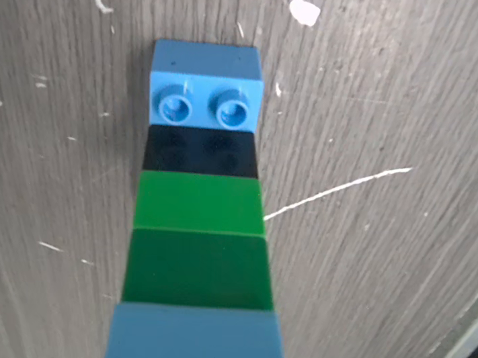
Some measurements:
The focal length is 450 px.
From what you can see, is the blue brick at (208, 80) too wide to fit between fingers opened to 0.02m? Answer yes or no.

yes

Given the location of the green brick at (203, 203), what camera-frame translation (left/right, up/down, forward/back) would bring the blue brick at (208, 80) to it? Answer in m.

left 0.002, down 0.031 and back 0.011

